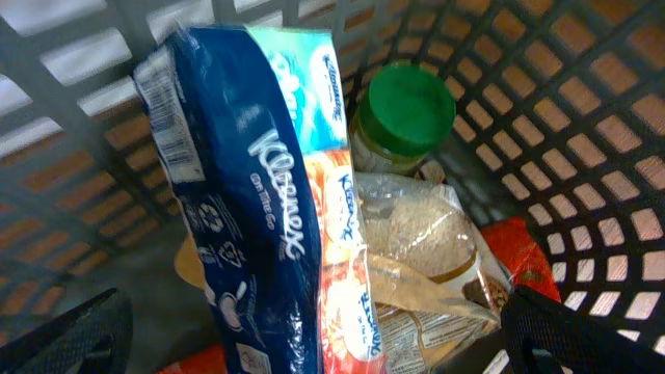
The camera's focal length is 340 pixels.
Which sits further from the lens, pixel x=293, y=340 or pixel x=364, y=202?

pixel x=364, y=202

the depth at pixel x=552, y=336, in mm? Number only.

75

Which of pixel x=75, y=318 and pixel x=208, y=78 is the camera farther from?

pixel x=208, y=78

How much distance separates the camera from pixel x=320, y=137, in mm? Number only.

142

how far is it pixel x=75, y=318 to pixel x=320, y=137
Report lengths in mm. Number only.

100

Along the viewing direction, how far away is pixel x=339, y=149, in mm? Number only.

150

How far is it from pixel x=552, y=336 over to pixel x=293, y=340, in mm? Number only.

89

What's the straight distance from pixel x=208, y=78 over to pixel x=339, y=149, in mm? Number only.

61

